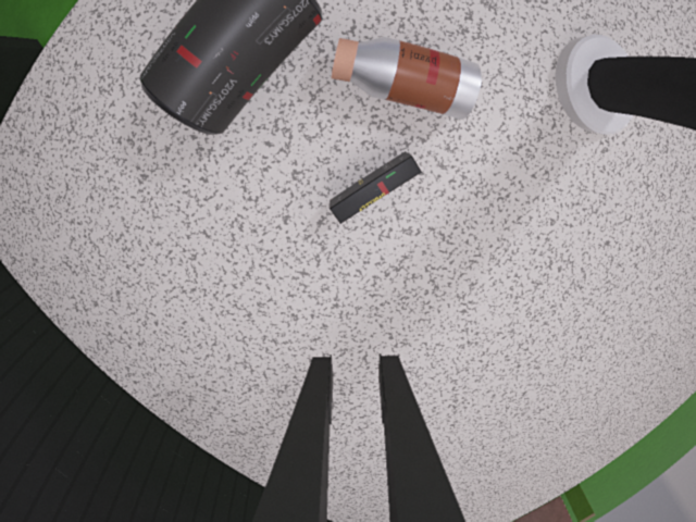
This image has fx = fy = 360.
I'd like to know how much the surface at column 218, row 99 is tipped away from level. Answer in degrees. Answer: 47°.
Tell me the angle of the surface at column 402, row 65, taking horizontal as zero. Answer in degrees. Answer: 4°.
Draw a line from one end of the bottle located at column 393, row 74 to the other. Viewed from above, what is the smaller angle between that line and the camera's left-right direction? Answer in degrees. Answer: 11°.
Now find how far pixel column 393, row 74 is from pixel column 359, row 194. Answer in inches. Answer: 3 inches.
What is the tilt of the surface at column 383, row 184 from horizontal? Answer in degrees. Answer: 0°.
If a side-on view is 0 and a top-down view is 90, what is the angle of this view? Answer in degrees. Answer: 66°.
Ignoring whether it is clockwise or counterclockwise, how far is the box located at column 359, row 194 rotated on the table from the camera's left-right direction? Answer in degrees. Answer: 34°.
